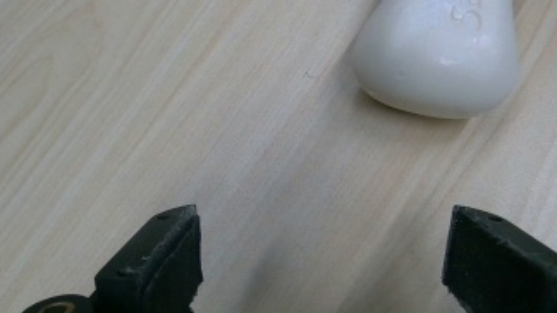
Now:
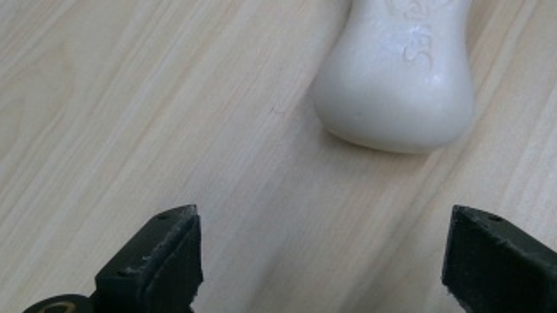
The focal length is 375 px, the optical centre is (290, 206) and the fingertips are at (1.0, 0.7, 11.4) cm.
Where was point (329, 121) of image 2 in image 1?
[368, 81]
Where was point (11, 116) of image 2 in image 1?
[39, 72]
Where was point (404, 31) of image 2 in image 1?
out of view
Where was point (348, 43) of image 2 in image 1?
[392, 2]
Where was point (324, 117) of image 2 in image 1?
[363, 78]
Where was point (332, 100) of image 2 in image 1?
[374, 59]
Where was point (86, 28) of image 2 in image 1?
out of view
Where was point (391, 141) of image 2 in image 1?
[431, 105]
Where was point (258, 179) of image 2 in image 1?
[290, 142]
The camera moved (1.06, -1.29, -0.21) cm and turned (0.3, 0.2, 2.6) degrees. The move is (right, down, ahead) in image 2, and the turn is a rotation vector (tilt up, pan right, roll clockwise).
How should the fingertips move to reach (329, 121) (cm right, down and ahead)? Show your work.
Match in image 1: (368, 81)
Lens distortion: small
With the camera's turn undone = (368, 81) rotated by (-0.3, -0.2, -2.6) degrees = (361, 80)
Shift in y = 80 - 121 = -41 px
Pixels from centre = 80 - 206 = -126 px
Depth = (focal length * move down - pixels from centre * move ahead) / shift = (375 * (-1.29) - (-126) * (-0.21)) / (-41) = (-483.75 - 26.46) / (-41) = -510.21 / (-41) = 12.4 cm
Right of the camera = (x - centre x) * depth / focal length = (329 - 290) * 12.4 / 375 = 1.3 cm
Down from the camera = (y - centre y) * depth / focal length = (121 - 206) * 12.4 / 375 = -2.8 cm
Offset = (right, down, depth) - fingertips = (1.3, -2.8, 12.4) - (1.0, 0.7, 11.4) = (0.3, -3.5, 1.0) cm
Between the fingers? no
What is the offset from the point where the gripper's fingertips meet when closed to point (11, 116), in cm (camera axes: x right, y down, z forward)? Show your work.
Match in image 1: (39, 72)
Lens distortion: small
With the camera's turn undone = (39, 72) rotated by (-0.3, -0.2, -2.6) degrees = (32, 85)
Shift in y = 85 - 116 = -31 px
Pixels from centre = 85 - 206 = -121 px
Depth = (focal length * move down - pixels from centre * move ahead) / shift = (375 * (-1.29) - (-121) * (-0.21)) / (-31) = (-483.75 - 25.41) / (-31) = -509.16 / (-31) = 16.4 cm
Right of the camera: about -12.4 cm
Down from the camera: about -4.0 cm
Offset = (right, down, depth) - fingertips = (-12.4, -4.0, 16.4) - (1.0, 0.7, 11.4) = (-13.4, -4.7, 5.0) cm
Between the fingers? no
